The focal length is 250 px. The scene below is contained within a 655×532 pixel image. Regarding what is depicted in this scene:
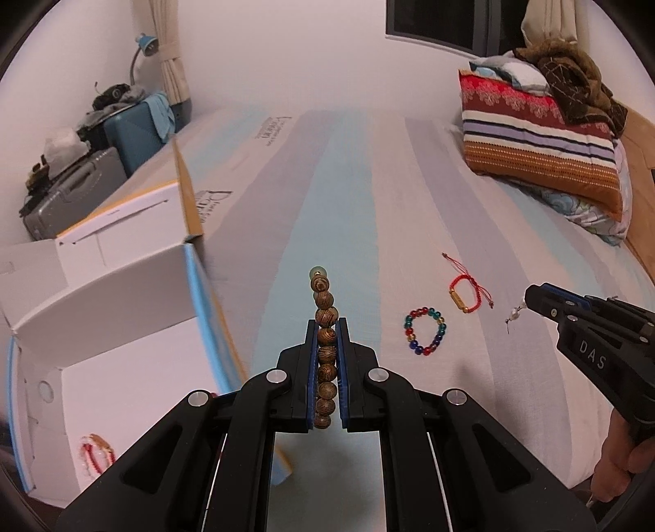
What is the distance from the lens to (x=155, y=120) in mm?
773

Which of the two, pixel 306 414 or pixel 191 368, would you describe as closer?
pixel 306 414

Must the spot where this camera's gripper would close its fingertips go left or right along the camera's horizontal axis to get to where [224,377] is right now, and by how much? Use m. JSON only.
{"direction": "left", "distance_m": 0.067}

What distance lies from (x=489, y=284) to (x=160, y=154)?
109.1 centimetres

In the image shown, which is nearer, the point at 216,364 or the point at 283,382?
the point at 283,382

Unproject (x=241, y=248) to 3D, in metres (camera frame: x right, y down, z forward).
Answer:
(-0.139, -0.034, 0.400)

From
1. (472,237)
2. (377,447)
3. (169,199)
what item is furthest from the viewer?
(472,237)

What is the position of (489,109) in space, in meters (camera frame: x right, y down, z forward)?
(0.540, -0.526, 0.574)

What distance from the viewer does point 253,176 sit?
60.1cm

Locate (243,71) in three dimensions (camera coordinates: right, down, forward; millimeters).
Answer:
(-382, -919, 858)

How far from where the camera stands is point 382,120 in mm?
898

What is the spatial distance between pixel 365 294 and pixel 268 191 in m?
0.346

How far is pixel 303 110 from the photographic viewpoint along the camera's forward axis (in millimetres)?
964

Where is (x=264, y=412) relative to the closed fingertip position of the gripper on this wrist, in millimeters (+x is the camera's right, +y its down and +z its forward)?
(-16, 3, -72)

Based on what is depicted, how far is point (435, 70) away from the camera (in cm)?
77.8

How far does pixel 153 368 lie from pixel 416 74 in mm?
1295

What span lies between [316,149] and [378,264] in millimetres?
507

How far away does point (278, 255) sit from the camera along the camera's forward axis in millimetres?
389

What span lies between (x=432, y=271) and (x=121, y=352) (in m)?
0.479

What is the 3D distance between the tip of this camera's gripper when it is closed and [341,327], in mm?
19

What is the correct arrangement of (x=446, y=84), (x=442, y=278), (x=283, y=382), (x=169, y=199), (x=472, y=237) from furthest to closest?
(x=446, y=84) → (x=472, y=237) → (x=169, y=199) → (x=442, y=278) → (x=283, y=382)

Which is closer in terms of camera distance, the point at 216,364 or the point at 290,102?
the point at 216,364

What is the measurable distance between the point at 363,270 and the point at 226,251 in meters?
0.222

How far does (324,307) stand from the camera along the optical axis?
0.402 ft

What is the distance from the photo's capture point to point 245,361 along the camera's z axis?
265 mm

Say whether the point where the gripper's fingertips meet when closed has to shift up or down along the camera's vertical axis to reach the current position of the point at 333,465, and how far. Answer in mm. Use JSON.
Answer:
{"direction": "down", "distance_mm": 158}

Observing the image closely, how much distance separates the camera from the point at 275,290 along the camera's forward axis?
33.8 centimetres
